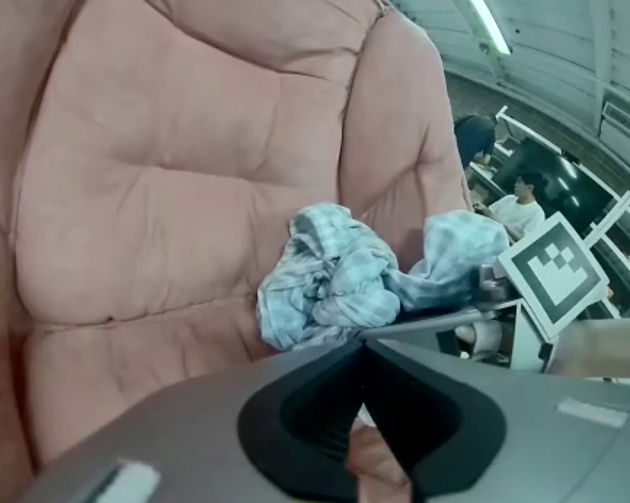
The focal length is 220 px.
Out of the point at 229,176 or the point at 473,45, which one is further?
the point at 473,45

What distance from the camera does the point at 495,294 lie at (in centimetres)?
12.5

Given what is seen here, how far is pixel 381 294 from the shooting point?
0.16 m

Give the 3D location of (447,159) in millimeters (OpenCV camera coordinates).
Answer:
(200, -144, 281)

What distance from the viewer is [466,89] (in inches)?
112.69

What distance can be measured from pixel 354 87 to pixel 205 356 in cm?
40.7

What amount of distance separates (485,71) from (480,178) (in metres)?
2.54

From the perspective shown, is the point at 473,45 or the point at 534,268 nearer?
the point at 534,268

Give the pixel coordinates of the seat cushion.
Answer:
[157,156]

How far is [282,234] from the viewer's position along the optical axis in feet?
0.91

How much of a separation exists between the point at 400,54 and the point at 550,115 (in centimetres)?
398.3

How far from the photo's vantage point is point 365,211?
0.32m

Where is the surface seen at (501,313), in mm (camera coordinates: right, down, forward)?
(125, 46, 116)

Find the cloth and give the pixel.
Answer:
(333, 282)

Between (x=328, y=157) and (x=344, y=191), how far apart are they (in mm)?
55

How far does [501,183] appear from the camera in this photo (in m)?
2.01

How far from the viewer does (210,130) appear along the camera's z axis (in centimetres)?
21.3

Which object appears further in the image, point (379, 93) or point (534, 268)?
point (379, 93)

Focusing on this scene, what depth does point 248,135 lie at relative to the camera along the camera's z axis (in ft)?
0.78
